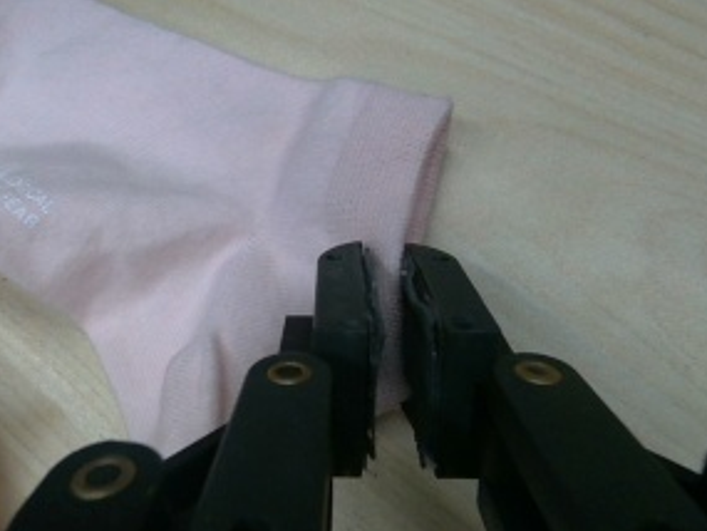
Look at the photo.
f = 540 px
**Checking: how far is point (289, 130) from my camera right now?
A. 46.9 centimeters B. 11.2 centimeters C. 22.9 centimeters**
B.

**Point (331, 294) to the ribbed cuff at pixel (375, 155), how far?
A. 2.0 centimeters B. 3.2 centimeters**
B.

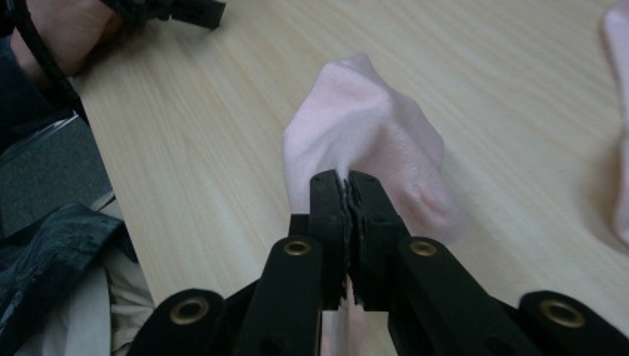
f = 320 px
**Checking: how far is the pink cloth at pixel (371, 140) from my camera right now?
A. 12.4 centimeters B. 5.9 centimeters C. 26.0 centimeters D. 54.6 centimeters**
A.

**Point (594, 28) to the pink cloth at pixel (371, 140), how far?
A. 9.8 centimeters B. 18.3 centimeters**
B.

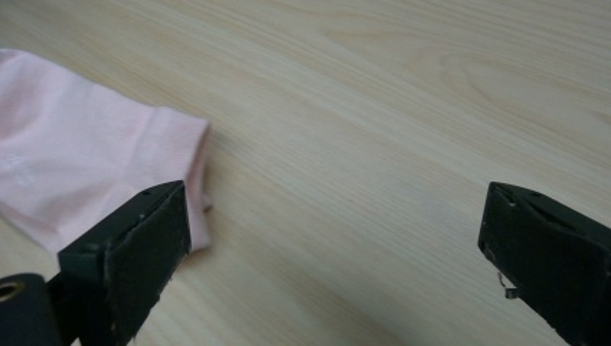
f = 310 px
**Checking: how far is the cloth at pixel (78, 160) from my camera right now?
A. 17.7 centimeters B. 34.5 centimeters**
A.

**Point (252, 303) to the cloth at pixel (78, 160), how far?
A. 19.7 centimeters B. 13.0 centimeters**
B.

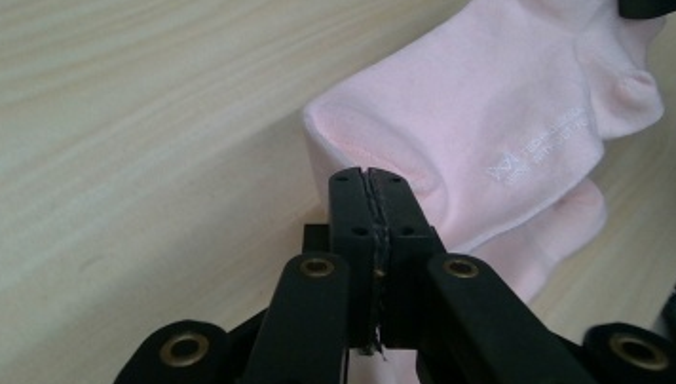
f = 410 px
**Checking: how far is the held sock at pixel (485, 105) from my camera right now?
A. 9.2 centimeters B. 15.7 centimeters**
B.

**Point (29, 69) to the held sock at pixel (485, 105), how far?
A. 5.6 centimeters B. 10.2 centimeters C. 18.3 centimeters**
C.

